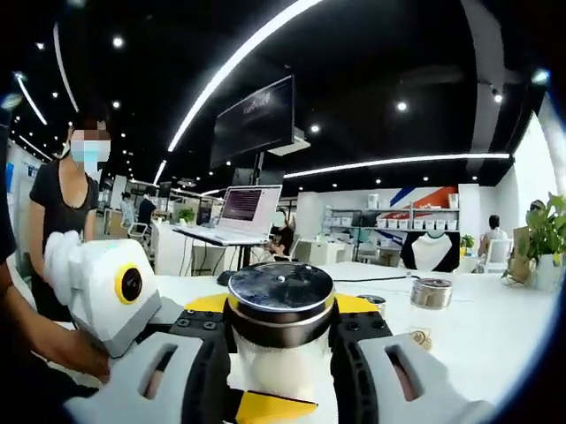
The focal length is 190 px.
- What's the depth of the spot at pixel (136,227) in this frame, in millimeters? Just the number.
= 2670
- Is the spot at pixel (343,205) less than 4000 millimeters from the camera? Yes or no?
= No.
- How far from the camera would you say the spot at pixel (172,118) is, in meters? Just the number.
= 3.221
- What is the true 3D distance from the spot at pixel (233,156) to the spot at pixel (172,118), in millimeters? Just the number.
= 3623
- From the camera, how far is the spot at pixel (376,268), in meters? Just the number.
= 0.919
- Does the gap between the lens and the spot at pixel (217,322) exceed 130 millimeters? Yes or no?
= No.
